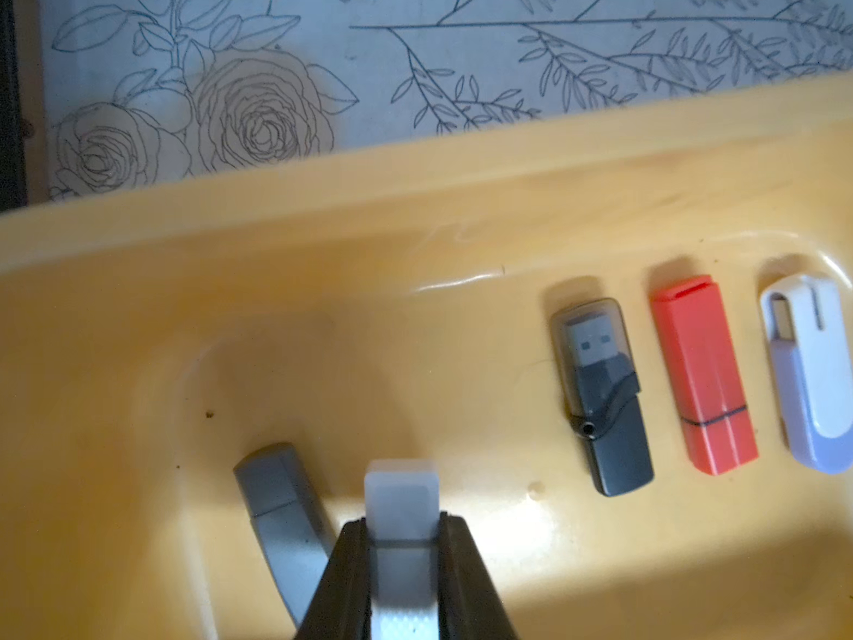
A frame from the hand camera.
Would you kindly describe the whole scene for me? Several small USB-style drives are in a glossy yellow tray, including a red one, a white and lilac one, and some in grey tones. Dark gripper fingers at the bottom are around a whitish, translucent-looking one. Beyond the tray's edge is a pale surface with line drawings of plants.
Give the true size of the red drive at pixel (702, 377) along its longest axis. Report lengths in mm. Approx. 56 millimeters.
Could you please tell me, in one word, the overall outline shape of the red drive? Rectangular
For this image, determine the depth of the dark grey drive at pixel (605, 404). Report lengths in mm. Approx. 104 millimeters.
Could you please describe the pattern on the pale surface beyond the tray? It has dark line drawings of roses and leafy branches.
